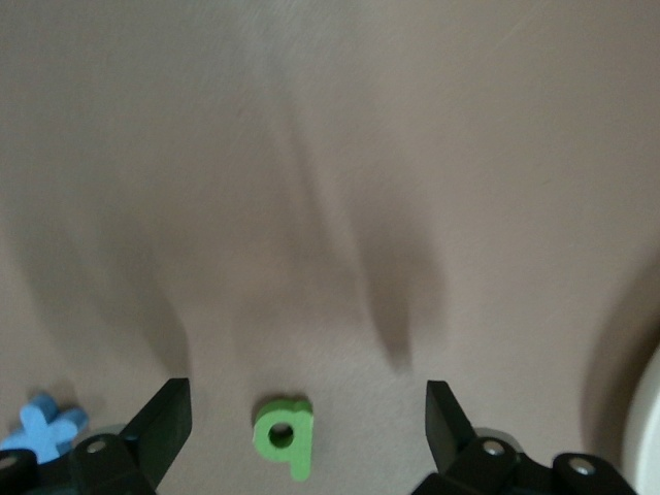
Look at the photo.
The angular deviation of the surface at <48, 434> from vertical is 89 deg.
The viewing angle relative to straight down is 10 deg.
